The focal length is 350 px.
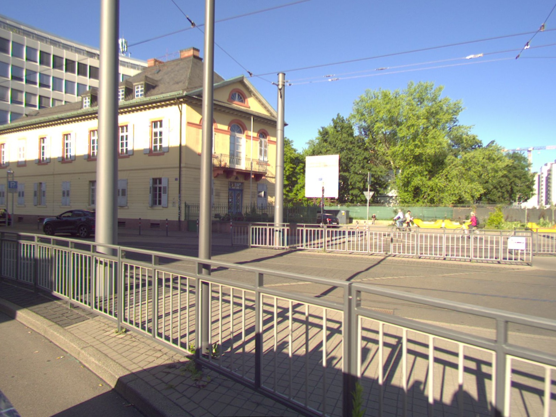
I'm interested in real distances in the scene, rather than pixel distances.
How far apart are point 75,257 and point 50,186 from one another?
23.9 meters

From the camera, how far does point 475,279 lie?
8080 millimetres

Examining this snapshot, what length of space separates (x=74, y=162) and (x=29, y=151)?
7125mm

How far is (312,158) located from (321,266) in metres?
52.5

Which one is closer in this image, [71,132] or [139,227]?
[139,227]

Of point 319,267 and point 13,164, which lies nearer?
point 319,267

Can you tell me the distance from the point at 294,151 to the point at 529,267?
69607 millimetres

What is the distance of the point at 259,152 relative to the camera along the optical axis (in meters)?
28.6

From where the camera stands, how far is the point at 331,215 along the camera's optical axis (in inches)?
1752

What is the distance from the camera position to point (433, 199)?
55.7 m

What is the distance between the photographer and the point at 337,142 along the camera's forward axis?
57786mm

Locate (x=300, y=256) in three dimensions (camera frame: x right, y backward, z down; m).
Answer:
(0.72, -11.49, 1.53)

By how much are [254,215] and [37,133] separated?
23061 millimetres

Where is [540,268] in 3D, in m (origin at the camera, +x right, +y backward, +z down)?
(6.98, -9.76, 1.57)

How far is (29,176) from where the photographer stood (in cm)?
3111

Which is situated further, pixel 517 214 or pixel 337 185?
pixel 337 185

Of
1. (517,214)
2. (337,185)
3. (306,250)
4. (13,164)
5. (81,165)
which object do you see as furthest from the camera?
(337,185)

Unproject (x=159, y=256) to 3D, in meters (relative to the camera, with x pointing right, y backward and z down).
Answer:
(-3.94, -11.28, 1.54)

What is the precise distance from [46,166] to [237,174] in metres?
18.1

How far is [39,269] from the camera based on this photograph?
807 centimetres

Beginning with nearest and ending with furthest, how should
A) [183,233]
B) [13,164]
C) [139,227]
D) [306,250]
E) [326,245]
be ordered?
[326,245]
[306,250]
[183,233]
[139,227]
[13,164]

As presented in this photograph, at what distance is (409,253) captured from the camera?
13442 millimetres

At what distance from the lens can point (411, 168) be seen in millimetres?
53833
